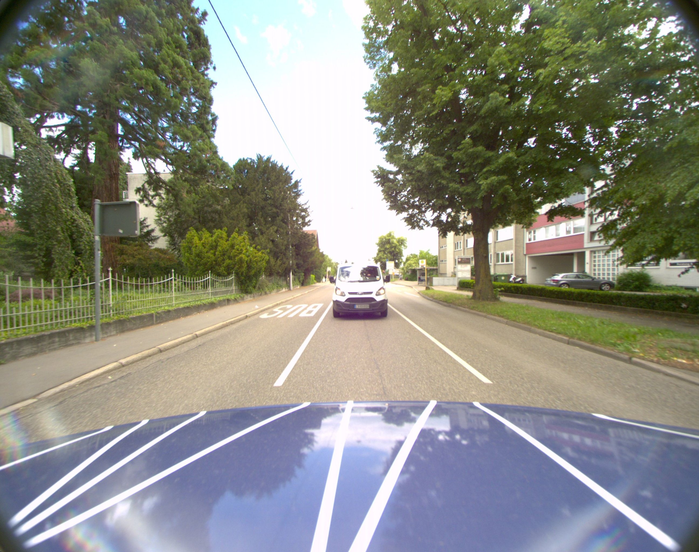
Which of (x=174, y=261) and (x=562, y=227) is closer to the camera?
(x=174, y=261)

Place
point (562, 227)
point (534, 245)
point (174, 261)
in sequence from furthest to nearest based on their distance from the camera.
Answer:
point (534, 245) > point (562, 227) > point (174, 261)

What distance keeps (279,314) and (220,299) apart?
306cm

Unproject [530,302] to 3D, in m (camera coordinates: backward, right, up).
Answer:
(-12.79, 9.38, -1.23)

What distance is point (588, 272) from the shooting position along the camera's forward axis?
22877 millimetres

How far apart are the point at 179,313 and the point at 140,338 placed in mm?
2152

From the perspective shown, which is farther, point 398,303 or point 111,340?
point 398,303

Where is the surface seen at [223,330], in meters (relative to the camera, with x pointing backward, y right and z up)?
(-7.82, -4.06, -1.65)

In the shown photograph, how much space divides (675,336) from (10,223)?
17.3 metres

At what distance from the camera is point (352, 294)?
8.31 m

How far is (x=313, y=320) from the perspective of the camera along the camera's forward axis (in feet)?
30.2

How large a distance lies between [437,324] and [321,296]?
41.2 ft

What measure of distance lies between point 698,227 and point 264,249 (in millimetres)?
19079

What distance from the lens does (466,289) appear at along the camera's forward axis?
69.3ft

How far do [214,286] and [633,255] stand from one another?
16.6 m

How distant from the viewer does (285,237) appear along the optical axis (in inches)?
823

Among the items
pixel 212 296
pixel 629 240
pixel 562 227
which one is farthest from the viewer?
pixel 562 227

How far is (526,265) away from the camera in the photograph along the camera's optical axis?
3092 cm

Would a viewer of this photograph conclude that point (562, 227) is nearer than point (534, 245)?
Yes

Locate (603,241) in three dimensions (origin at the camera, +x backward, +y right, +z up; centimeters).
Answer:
(-979, 1005, 147)

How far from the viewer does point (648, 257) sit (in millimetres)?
7624

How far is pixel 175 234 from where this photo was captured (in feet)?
89.8

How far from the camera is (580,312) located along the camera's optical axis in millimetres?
9690
